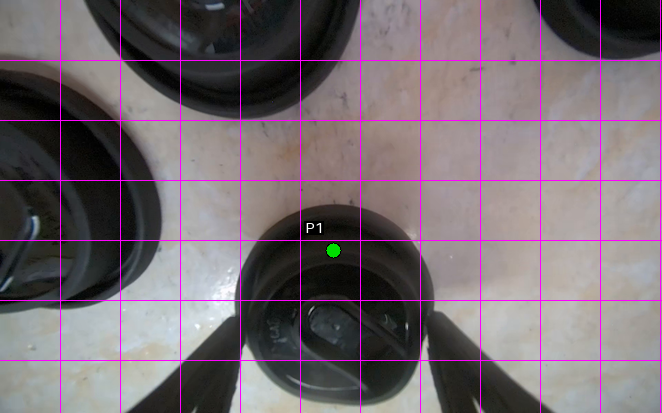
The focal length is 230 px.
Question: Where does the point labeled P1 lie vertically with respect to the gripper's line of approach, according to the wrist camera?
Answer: up by 0.036 metres

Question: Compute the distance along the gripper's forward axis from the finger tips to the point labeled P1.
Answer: approximately 0.005 metres

